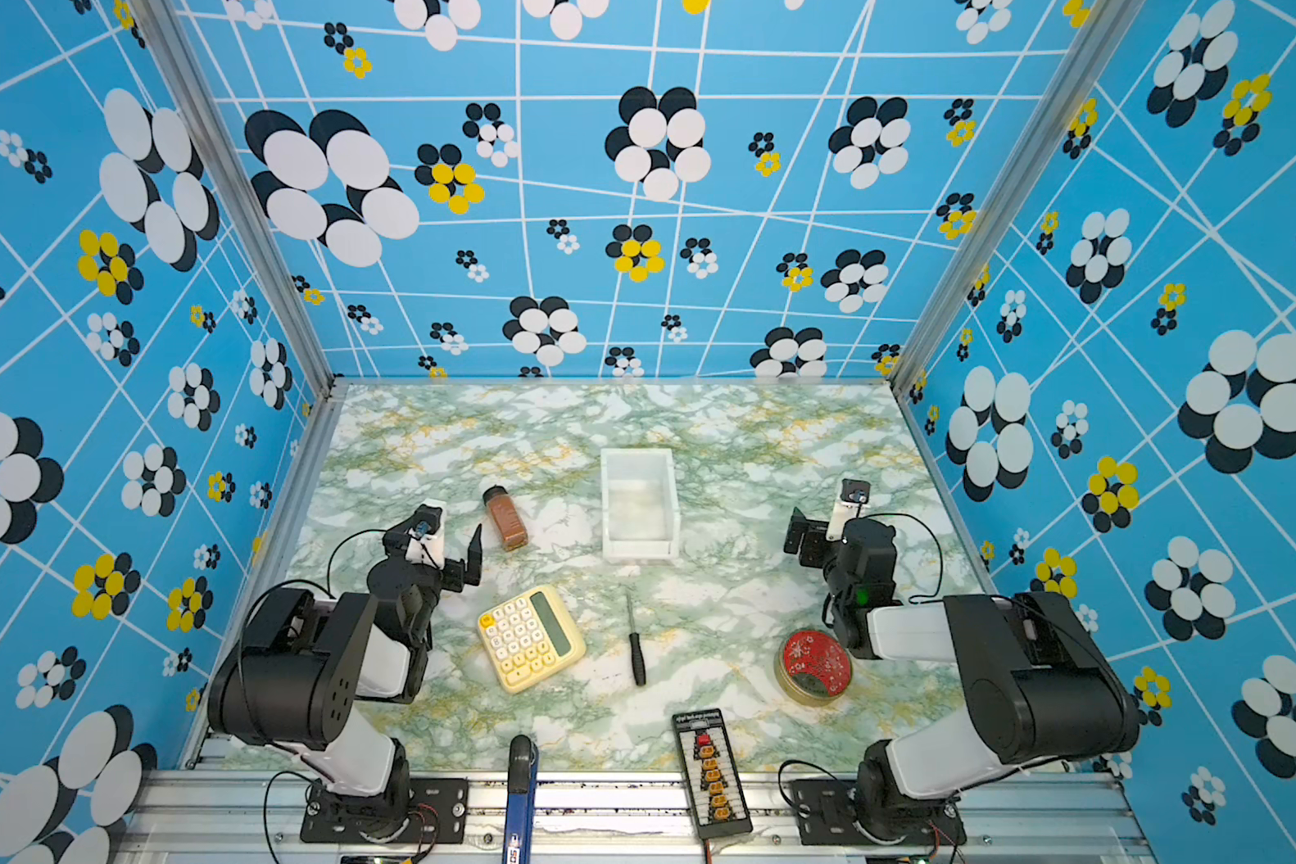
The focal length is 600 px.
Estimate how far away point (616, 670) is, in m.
0.861
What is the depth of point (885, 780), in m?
0.662
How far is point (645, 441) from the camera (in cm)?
113.3
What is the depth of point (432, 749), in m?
0.801
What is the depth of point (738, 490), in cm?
106.3
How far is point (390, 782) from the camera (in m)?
0.655
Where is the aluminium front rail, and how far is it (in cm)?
(627, 822), 76.1 cm
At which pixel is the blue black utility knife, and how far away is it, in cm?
(523, 752), 75.1 cm
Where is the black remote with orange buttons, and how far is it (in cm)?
(713, 780), 75.5 cm
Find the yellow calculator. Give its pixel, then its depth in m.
(533, 637), 0.869 m
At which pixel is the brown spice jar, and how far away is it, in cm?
(509, 522), 97.4 cm
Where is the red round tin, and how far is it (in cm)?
(812, 667), 83.0 cm
